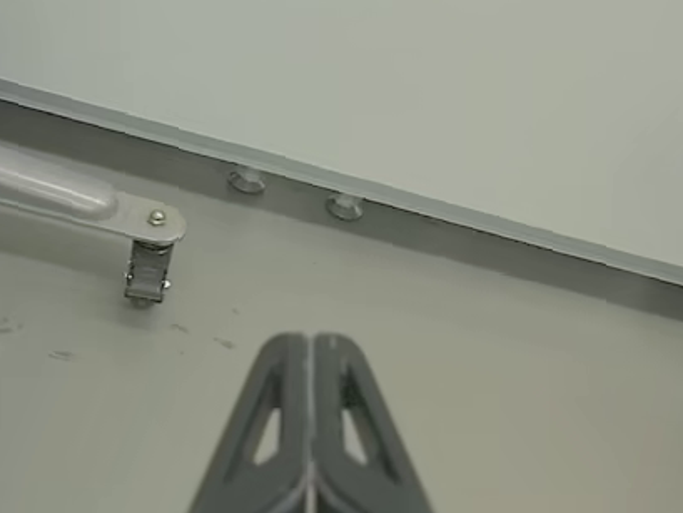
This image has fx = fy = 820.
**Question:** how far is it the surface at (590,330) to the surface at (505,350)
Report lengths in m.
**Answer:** around 0.117 m

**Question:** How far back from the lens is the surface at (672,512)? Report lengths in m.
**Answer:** around 0.701 m

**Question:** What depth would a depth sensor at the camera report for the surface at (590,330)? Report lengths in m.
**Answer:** around 0.844 m

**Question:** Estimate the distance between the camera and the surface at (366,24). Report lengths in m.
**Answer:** around 0.667 m

